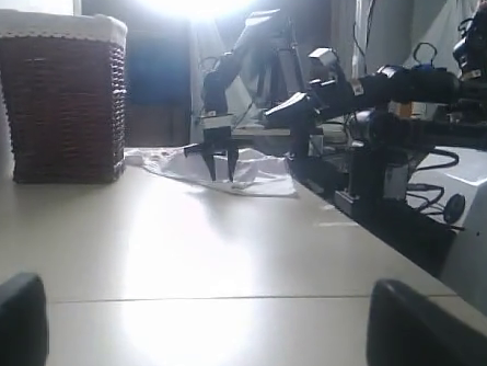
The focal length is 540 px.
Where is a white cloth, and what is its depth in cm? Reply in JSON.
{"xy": [261, 175], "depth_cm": 132.7}
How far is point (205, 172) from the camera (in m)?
1.313
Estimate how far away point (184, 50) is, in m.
3.080
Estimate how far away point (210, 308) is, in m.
0.572
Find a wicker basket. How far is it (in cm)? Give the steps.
Position in the image: (61, 63)
Edges: (58, 15), (58, 182)
Size in the image = 182 - 15 = 167 px
True size ≈ 35.4 cm
Depth = focal length * true size / size in the image = 540 * 35.4 / 167 = 114.5 cm
